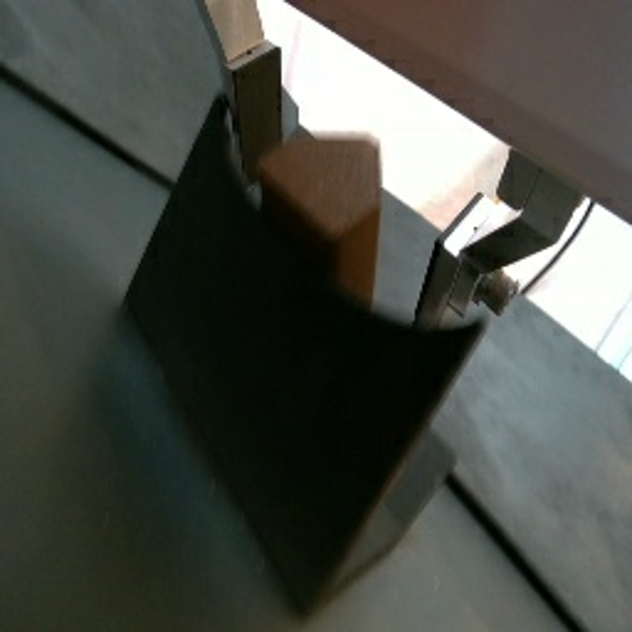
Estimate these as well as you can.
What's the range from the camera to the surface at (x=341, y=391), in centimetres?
11 cm
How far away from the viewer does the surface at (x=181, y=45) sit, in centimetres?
41 cm
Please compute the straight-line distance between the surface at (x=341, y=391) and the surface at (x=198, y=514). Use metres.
0.05 m
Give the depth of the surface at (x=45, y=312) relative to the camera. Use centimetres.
12 cm
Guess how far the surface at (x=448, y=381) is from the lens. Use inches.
4 in
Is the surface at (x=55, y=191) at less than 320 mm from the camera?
Yes
